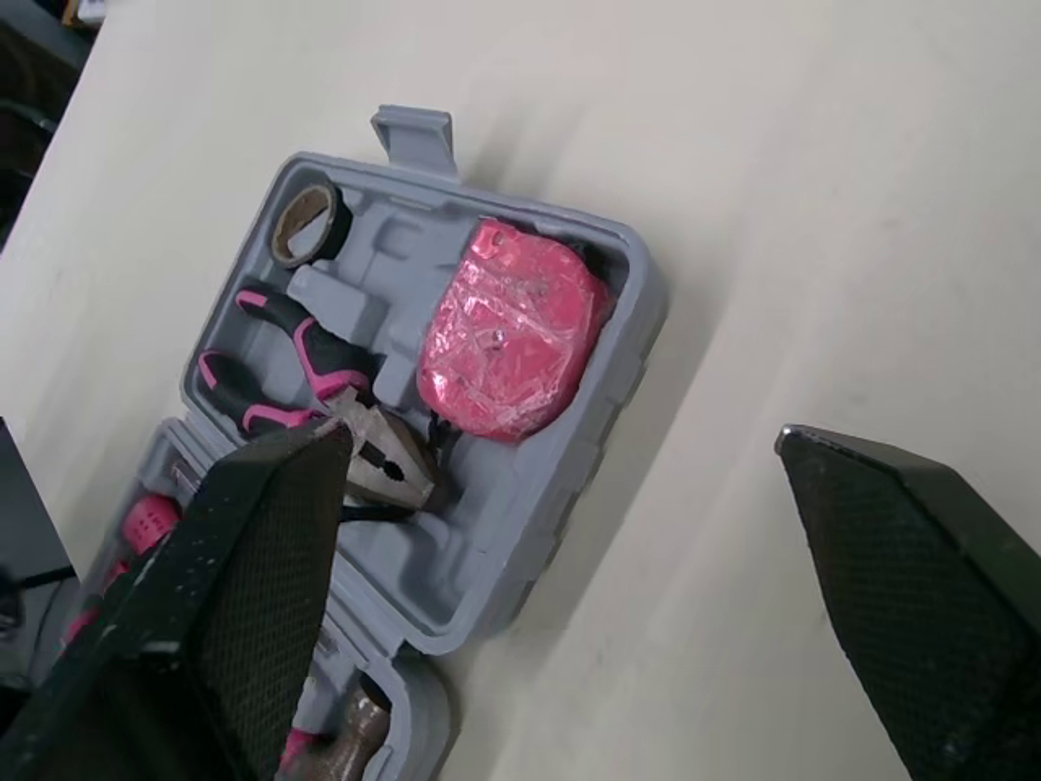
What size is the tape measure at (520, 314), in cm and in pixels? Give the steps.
Actual span ≈ 5.9 cm
Opposite edges: (471, 434), (551, 240)
Span in the image = √((551 - 471)² + (434 - 240)²) = 210 px
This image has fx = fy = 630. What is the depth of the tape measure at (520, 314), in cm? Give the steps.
Depth = focal length · actual span / span in the image = 630 · 5.9 / 210 = 17.7 cm
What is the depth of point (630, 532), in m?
0.17
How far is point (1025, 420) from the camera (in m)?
0.12
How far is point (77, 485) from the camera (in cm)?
38.0
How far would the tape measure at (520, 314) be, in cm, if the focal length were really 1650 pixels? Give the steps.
Depth = focal length · actual span / span in the image = 1650 · 5.9 / 210 = 46.4 cm
